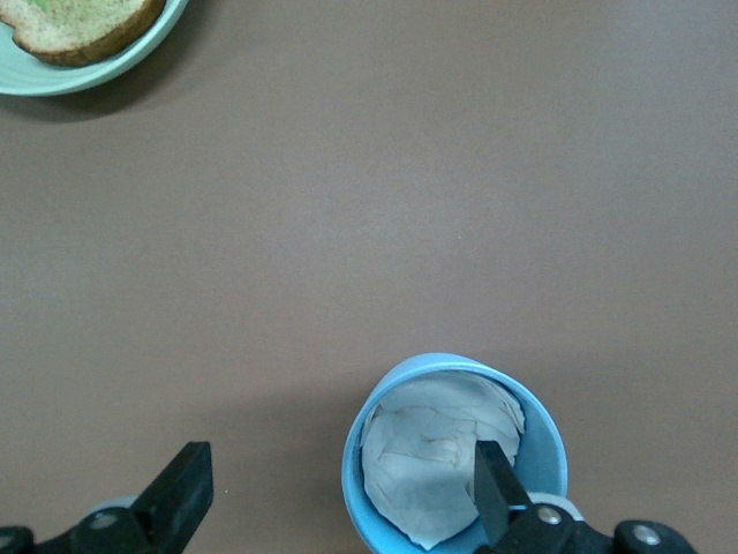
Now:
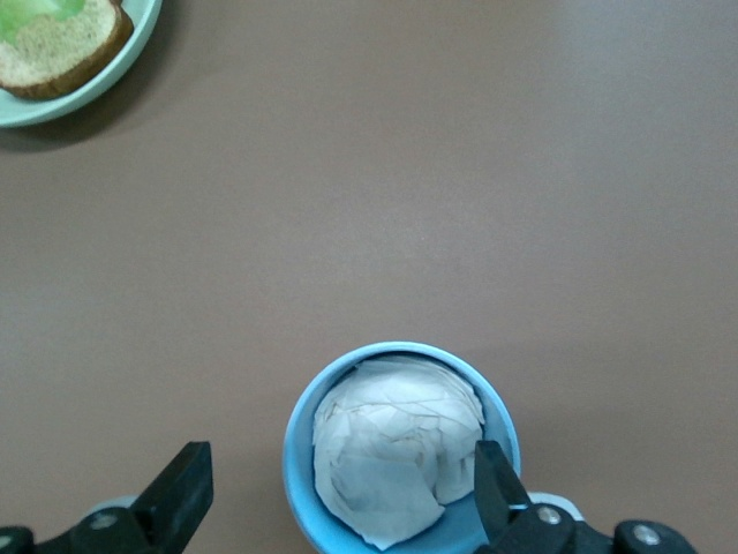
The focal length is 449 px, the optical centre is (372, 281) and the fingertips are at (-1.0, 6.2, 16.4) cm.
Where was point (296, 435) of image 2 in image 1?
[351, 436]
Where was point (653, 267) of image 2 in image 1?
[680, 273]
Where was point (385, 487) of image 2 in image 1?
[425, 487]
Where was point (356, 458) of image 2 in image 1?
[396, 457]
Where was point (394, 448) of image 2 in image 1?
[432, 448]
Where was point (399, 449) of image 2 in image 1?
[436, 449]
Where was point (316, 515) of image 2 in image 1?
[367, 514]
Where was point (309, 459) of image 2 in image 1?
[358, 460]
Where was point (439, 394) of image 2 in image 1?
[479, 401]
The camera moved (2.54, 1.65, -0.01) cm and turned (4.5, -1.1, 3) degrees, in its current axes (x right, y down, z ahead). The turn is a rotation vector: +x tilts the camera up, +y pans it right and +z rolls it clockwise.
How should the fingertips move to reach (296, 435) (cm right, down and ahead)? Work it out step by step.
In image 1: (351, 436)
Lens distortion: small
Corrected for the turn = (351, 436) rotated by (-4.5, 1.1, -3) degrees = (368, 477)
Disparity in x = 368 − 296 = 72 px
Pixels from centre = 368 − 372 = -4 px
Depth = (focal length × move right − pixels from centre × move ahead) ÷ disparity = (449 × 2.54 − (-4) × (-0.01)) ÷ 72 = (1140.46 − 0.04) ÷ 72 = 1140.42 ÷ 72 = 15.8 cm
Right of the camera = (x − centre x) × depth ÷ focal length = (296 − 372) × 15.8 ÷ 449 = -2.7 cm
Down from the camera = (y − centre y) × depth ÷ focal length = (435 − 281) × 15.8 ÷ 449 = 5.4 cm
From the fingertips = (right, down, depth) − fingertips = (-2.7, 5.4, 15.8) − (-1.0, 6.2, 16.4) = (-1.7, -0.8, -0.6) cm
Would closing now pinch that exact spot? yes
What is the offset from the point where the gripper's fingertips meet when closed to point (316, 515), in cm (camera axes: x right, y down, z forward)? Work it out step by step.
In image 1: (367, 514)
Lens distortion: small
Corrected for the turn = (367, 514) rotated by (-4.5, 1.1, -3) degrees = (389, 561)
Disparity in x = 389 − 316 = 73 px
Pixels from centre = 389 − 372 = 17 px
Depth = (focal length × move right − pixels from centre × move ahead) ÷ disparity = (449 × 2.54 − 17 × (-0.01)) ÷ 73 = (1140.46 − (-0.17)) ÷ 73 = 1140.63 ÷ 73 = 15.6 cm
Right of the camera = (x − centre x) × depth ÷ focal length = (316 − 372) × 15.6 ÷ 449 = -1.9 cm
Down from the camera = (y − centre y) × depth ÷ focal length = (515 − 281) × 15.6 ÷ 449 = 8.1 cm
From the fingertips = (right, down, depth) − fingertips = (-1.9, 8.1, 15.6) − (-1.0, 6.2, 16.4) = (-0.9, 1.9, -0.8) cm
Would closing now pinch that exact spot? no
